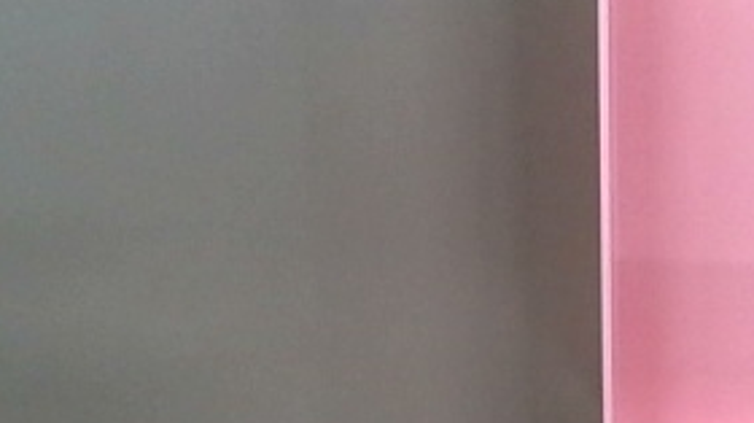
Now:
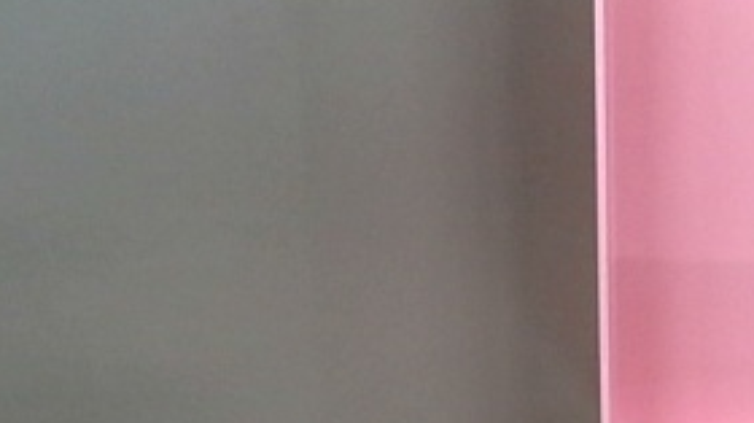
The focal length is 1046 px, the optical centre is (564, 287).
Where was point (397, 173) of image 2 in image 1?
[399, 173]
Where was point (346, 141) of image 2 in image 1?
[348, 140]
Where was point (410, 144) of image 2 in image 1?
[413, 143]
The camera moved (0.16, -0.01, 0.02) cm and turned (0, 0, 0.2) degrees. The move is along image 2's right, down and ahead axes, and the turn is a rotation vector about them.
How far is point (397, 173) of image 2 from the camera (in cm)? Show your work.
In image 1: (399, 173)
Lens distortion: small
With the camera's turn undone = (399, 173) rotated by (0, 0, -0.2) degrees = (399, 174)
Parallax in x = 399 − 397 = 2 px, too small to triangulate
Depth by eye ≈ 57.7 cm
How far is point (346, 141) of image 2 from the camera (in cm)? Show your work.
In image 1: (348, 140)
Lens distortion: small
With the camera's turn undone = (348, 140) rotated by (0, 0, -0.2) degrees = (347, 141)
Parallax in x = 347 − 346 = 1 px, too small to triangulate
Depth by eye ≈ 57.2 cm
